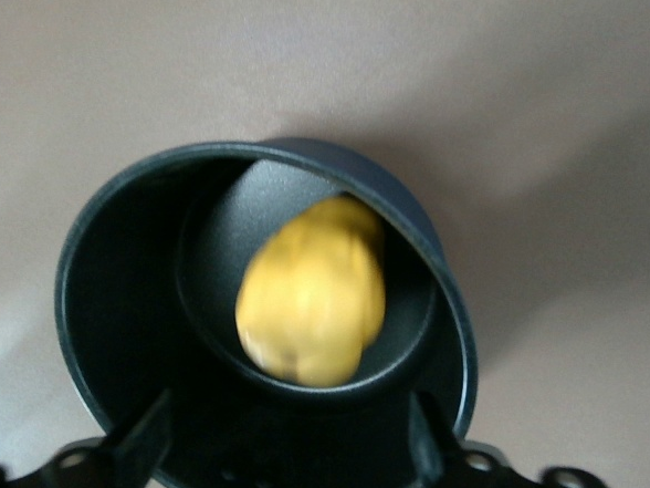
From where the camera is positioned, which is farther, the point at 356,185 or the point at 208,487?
the point at 208,487

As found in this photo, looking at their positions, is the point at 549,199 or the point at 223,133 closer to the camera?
the point at 549,199

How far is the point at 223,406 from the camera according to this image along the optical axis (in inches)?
9.40

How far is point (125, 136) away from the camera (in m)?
0.241

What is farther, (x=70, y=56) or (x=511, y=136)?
(x=70, y=56)

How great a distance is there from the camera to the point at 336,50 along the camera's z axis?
0.202m

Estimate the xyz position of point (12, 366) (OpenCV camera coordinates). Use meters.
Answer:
(-0.239, 0.094, 0.322)

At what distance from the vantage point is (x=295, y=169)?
0.722 ft

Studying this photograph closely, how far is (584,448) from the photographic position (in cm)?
23.7

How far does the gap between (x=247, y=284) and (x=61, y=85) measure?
17.0 cm

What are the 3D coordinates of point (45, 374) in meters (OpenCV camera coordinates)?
(-0.209, 0.098, 0.316)

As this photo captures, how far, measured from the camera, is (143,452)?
0.128 meters

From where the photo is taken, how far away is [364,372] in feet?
0.800

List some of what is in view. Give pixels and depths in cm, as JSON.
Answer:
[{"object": "potato", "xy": [311, 299], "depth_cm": 16.4}]

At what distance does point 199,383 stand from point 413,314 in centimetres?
12.6

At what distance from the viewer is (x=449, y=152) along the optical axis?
0.673ft

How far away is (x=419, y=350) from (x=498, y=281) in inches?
2.14

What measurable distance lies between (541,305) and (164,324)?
20.1 centimetres
